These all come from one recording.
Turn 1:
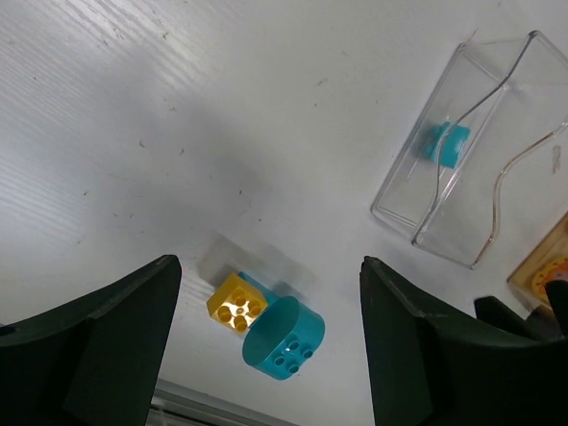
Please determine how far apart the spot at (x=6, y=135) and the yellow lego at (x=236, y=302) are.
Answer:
~17.7 centimetres
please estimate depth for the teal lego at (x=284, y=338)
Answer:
I'd say 27.3 centimetres.
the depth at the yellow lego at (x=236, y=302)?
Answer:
Estimated at 26.9 centimetres.
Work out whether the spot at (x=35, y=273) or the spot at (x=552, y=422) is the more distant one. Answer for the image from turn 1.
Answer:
The spot at (x=35, y=273) is the farther one.
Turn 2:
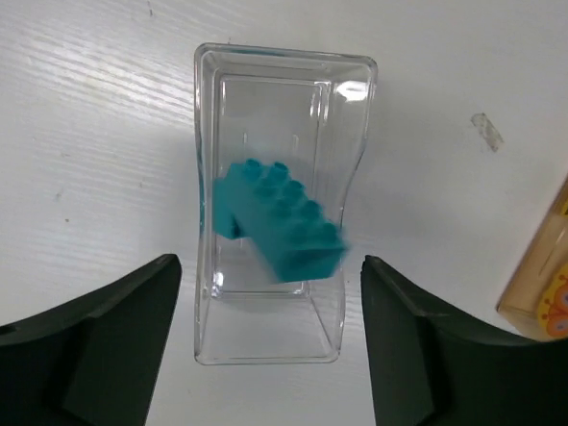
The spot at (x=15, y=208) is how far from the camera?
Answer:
About 22.8 centimetres.
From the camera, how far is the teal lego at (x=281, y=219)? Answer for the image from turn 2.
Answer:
The camera is 17.3 centimetres from the teal lego at (x=281, y=219).
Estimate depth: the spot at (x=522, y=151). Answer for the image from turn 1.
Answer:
About 36.7 centimetres.
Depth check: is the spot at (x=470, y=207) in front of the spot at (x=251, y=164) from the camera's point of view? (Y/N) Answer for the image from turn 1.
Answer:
N
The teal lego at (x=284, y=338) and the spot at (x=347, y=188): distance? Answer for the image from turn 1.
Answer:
~12.9 centimetres
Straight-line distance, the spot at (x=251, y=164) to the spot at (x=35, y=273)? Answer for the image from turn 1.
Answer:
About 16.7 centimetres apart.
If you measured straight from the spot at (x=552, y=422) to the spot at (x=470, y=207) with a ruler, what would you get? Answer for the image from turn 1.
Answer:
That's roughly 35.8 centimetres.
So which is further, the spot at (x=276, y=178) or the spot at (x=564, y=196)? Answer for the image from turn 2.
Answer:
My answer is the spot at (x=564, y=196).
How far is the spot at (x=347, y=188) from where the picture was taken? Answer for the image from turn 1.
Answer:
I'd say 31.3 centimetres.
